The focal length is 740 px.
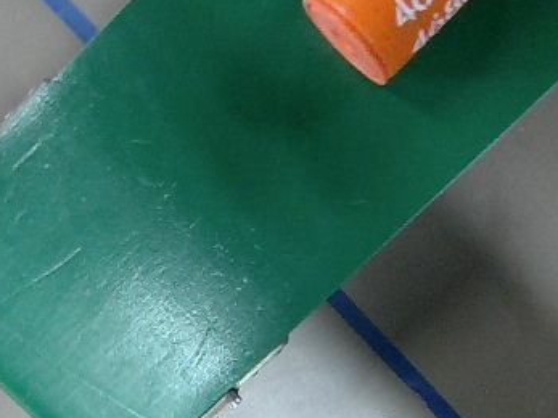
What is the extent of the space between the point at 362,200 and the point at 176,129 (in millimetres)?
86

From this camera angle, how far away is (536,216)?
1.311 feet

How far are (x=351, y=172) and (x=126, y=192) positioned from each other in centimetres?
9.8

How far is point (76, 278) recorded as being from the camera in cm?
32.8

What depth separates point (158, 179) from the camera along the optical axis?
32.4 cm

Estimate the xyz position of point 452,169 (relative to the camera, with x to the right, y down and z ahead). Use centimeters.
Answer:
(7.5, -1.7, 32.3)

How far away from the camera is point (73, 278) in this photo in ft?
1.08

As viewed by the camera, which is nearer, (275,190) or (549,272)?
(275,190)

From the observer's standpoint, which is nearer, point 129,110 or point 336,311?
point 129,110

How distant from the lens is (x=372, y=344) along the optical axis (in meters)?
0.41

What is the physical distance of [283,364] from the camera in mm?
407

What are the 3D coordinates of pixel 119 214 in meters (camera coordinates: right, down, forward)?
(-0.069, 0.003, 0.325)

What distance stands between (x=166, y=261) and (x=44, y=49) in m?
0.14

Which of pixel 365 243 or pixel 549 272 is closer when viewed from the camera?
pixel 365 243

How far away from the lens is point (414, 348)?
1.331ft

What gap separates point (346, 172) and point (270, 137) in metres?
0.04

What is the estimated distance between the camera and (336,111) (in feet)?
1.05

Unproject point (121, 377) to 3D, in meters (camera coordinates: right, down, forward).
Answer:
(-0.071, 0.076, 0.331)

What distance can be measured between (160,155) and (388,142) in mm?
98

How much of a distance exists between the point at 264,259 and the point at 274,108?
65 mm

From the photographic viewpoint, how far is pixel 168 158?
12.72 inches
